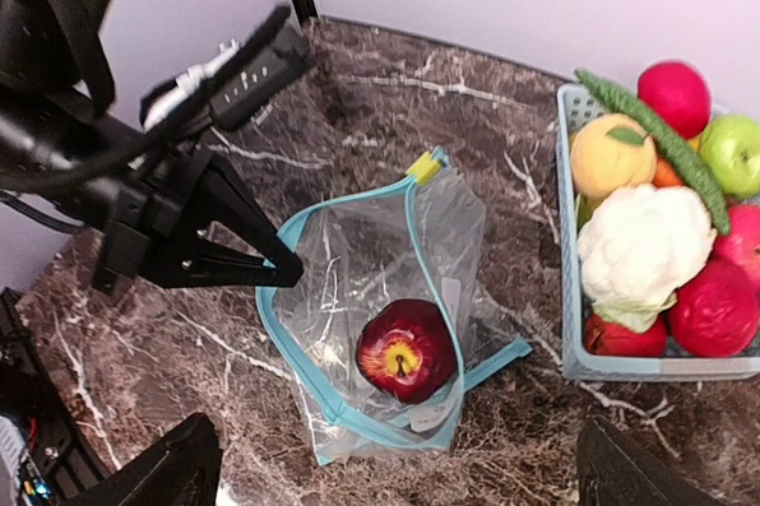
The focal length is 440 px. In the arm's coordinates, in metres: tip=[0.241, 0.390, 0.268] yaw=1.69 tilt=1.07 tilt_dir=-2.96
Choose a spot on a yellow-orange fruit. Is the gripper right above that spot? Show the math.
Yellow-orange fruit: pixel (611, 153)
Where the gripper would land: (436, 480)
Error right in the picture ≈ 0.154 m
Error up in the picture ≈ 0.215 m
Picture right, in the arm's axes = (cos(yaw), sin(yaw)) = (cos(1.69), sin(1.69)) = (-0.119, 0.993)
Picture up, in the arm's axes = (-sin(yaw), cos(yaw)) = (-0.993, -0.119)
Move = error right · picture right + error up · picture up = 0.154 · (-0.119, 0.993) + 0.215 · (-0.993, -0.119) = (-0.232, 0.127) m
Goal = tip + move = (0.241, 0.390) + (-0.232, 0.127) = (0.009, 0.517) m
Length of the move = √((-0.232)² + 0.127²) = 0.264 m
Lined up (within 0.02 m)? 0.264 ≥ 0.02, so no
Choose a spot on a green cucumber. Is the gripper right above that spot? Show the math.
Green cucumber: pixel (680, 152)
Where the gripper would land: (436, 480)
Error right in the picture ≈ 0.221 m
Error up in the picture ≈ 0.215 m
Picture right, in the arm's axes = (cos(yaw), sin(yaw)) = (cos(1.69), sin(1.69)) = (-0.119, 0.993)
Picture up, in the arm's axes = (-sin(yaw), cos(yaw)) = (-0.993, -0.119)
Move = error right · picture right + error up · picture up = 0.221 · (-0.119, 0.993) + 0.215 · (-0.993, -0.119) = (-0.240, 0.194) m
Goal = tip + move = (0.241, 0.390) + (-0.240, 0.194) = (0.001, 0.584) m
Length of the move = √((-0.240)² + 0.194²) = 0.309 m
Lined up (within 0.02 m)? 0.309 ≥ 0.02, so no
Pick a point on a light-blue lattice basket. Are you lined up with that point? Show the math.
Light-blue lattice basket: pixel (675, 366)
Where the gripper would land: (436, 480)
Error right in the picture ≈ 0.173 m
Error up in the picture ≈ 0.053 m
Picture right, in the arm's axes = (cos(yaw), sin(yaw)) = (cos(1.69), sin(1.69)) = (-0.119, 0.993)
Picture up, in the arm's axes = (-sin(yaw), cos(yaw)) = (-0.993, -0.119)
Move = error right · picture right + error up · picture up = 0.173 · (-0.119, 0.993) + 0.053 · (-0.993, -0.119) = (-0.073, 0.165) m
Goal = tip + move = (0.241, 0.390) + (-0.073, 0.165) = (0.168, 0.555) m
Length of the move = √((-0.073)² + 0.165²) = 0.180 m
Lined up (within 0.02 m)? 0.180 ≥ 0.02, so no
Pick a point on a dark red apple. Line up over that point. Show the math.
Dark red apple: pixel (406, 349)
Where the gripper would land: (436, 480)
Error right in the picture ≈ -0.010 m
Error up in the picture ≈ 0.069 m
Picture right, in the arm's axes = (cos(yaw), sin(yaw)) = (cos(1.69), sin(1.69)) = (-0.119, 0.993)
Picture up, in the arm's axes = (-sin(yaw), cos(yaw)) = (-0.993, -0.119)
Move = error right · picture right + error up · picture up = -0.010 · (-0.119, 0.993) + 0.069 · (-0.993, -0.119) = (-0.067, -0.018) m
Goal = tip + move = (0.241, 0.390) + (-0.067, -0.018) = (0.174, 0.372) m
Length of the move = √((-0.067)² + (-0.018)²) = 0.069 m
Lined up to begin with (within 0.02 m)? 0.069 ≥ 0.02, so no
